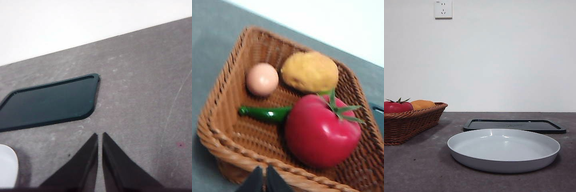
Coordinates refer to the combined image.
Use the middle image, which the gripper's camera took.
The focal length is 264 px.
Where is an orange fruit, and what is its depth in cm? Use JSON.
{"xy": [309, 71], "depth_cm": 37.8}
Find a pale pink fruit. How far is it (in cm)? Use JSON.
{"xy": [263, 80], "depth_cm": 34.0}
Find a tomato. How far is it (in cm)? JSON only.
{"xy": [321, 129], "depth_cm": 25.3}
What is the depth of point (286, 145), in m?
0.313
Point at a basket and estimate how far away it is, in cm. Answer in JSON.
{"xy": [248, 138], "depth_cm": 29.5}
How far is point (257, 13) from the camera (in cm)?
68.6
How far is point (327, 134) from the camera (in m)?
0.251
